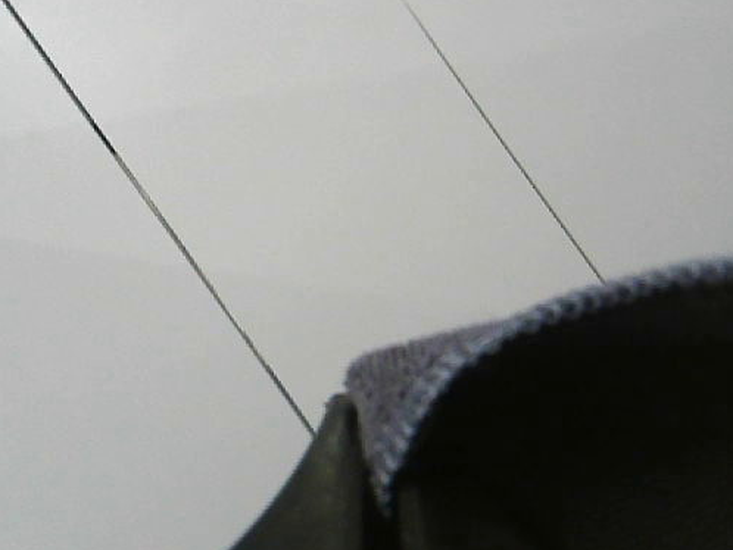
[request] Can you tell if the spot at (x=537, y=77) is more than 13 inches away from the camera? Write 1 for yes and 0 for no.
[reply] 1
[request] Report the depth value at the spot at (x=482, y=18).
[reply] 30.7 inches
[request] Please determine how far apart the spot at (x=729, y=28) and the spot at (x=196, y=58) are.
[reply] 23.0 inches
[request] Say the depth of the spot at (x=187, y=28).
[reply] 29.5 inches
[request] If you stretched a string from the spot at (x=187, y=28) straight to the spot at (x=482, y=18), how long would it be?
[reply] 12.3 inches
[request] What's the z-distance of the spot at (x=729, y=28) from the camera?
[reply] 31.8 inches
